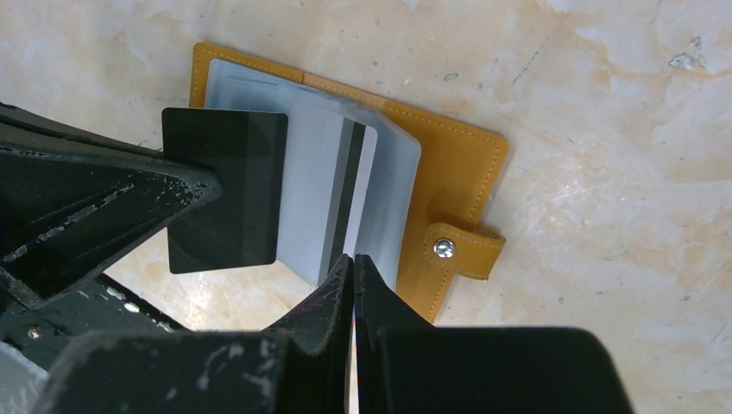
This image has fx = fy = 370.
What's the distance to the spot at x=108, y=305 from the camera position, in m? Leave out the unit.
0.268
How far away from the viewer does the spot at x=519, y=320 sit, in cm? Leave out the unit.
18.9
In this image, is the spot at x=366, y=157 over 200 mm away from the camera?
no
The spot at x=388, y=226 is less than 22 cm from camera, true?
yes
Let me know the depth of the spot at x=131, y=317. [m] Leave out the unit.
0.265
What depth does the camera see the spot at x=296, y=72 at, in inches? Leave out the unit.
7.1
